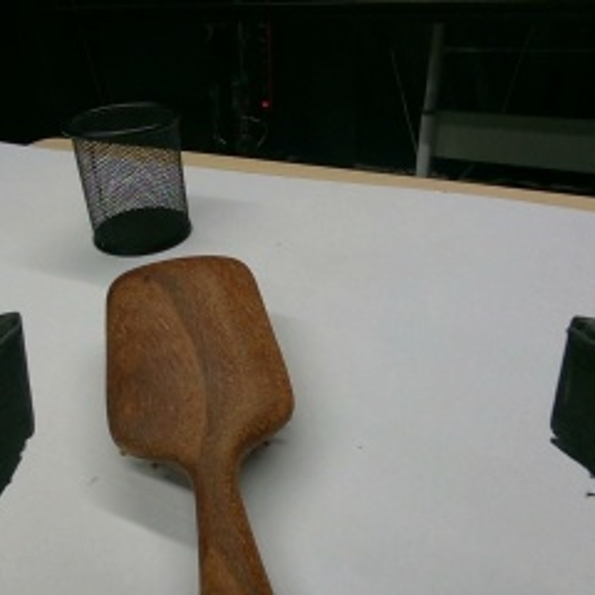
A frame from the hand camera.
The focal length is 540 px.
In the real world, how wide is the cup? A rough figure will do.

3 inches

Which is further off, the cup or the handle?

The cup

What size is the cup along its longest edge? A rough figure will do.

5 inches

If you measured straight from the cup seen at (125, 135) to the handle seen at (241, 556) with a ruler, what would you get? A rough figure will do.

11 inches

